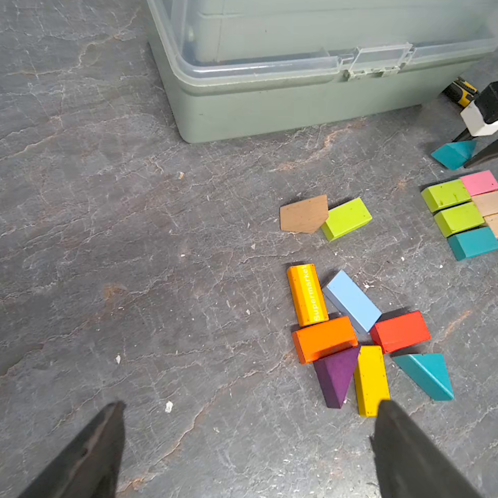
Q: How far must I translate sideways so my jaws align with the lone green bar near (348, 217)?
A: Right 11.7 cm
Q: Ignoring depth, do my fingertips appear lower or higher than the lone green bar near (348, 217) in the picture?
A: Lower
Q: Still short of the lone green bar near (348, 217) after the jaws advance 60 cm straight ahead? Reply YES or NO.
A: NO
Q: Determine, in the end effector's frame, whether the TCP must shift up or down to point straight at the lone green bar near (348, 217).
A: Down
